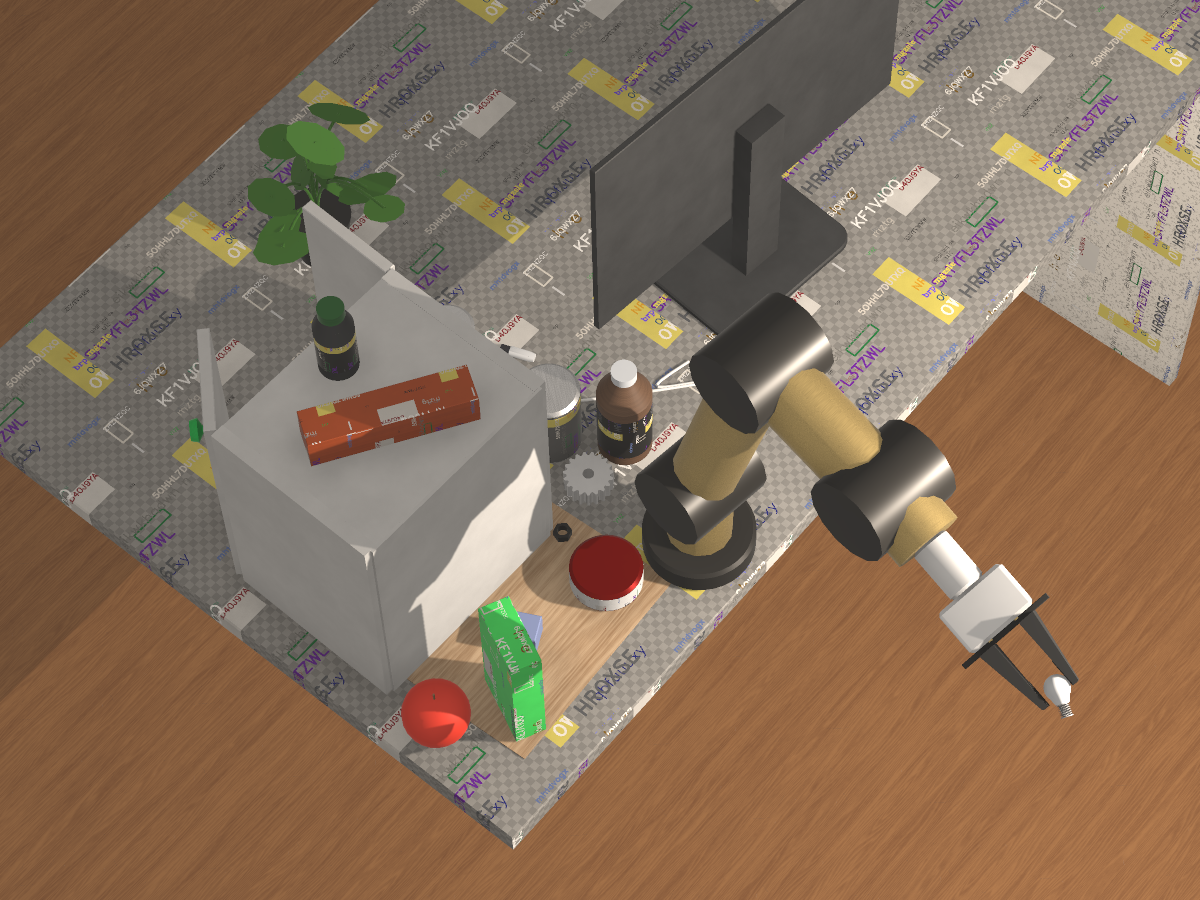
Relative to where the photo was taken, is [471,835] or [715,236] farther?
[471,835]

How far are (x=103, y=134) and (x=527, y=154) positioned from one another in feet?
4.250

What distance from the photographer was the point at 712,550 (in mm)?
3667

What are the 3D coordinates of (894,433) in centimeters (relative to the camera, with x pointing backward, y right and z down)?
(-325.8, 29.8, -1.7)

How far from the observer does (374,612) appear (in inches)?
136.21

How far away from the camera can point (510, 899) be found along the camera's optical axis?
4419 mm

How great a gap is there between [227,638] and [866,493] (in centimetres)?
164.3

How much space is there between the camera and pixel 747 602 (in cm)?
465.0

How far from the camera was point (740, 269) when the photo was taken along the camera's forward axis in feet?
12.796

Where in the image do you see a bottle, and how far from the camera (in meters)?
[335,339], 3.395 meters

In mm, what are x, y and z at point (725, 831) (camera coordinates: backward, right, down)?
(-4467, 174, 529)

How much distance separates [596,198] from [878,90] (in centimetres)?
54.2

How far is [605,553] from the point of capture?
3.676 metres

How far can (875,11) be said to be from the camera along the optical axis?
3758 millimetres

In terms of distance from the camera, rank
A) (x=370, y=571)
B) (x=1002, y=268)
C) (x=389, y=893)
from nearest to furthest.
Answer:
(x=370, y=571) → (x=1002, y=268) → (x=389, y=893)

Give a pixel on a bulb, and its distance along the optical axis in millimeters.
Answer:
(1059,693), 3222 millimeters

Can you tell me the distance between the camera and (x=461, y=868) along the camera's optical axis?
444.4 cm

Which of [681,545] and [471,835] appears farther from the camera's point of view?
[471,835]

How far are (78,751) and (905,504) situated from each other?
171.7 cm
